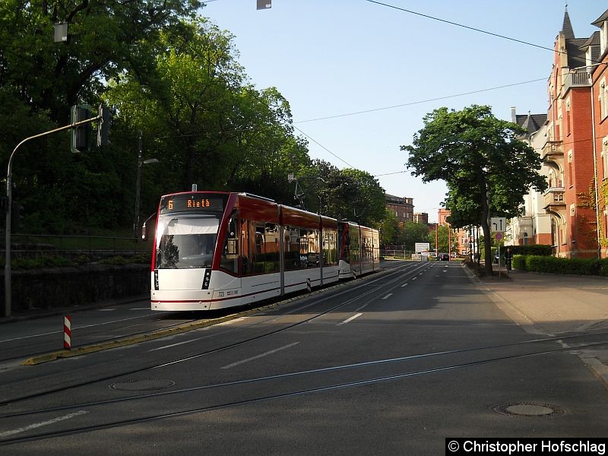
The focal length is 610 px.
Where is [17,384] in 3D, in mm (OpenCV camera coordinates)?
(-3915, 2142, 8320)

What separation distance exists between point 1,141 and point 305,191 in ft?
146

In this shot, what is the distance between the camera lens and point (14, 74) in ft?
109

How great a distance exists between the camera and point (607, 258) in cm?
3488

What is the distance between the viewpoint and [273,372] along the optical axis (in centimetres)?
899

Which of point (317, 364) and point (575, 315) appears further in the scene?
point (575, 315)

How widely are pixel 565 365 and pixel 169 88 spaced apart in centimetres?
3599

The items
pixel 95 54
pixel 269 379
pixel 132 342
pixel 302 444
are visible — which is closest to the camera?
pixel 302 444

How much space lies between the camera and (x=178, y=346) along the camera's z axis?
465 inches

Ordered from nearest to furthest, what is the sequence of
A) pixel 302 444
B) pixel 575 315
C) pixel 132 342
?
pixel 302 444
pixel 132 342
pixel 575 315

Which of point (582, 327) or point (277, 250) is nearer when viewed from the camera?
point (582, 327)

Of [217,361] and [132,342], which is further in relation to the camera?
[132,342]

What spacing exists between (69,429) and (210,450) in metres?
1.69

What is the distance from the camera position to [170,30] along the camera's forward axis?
1635 inches

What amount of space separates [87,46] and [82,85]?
7.45 meters

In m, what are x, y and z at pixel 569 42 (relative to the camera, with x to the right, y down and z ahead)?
(22.39, -15.67, 51.41)

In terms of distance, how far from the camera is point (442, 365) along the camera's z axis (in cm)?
951

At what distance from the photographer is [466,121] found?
3559 cm

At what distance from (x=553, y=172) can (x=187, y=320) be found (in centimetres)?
4369

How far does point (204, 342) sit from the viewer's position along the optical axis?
12.3 metres

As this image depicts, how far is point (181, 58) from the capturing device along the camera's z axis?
163 feet

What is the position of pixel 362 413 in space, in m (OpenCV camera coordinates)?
(0.62, 1.98, 6.52)

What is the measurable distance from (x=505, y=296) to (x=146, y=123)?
107 feet
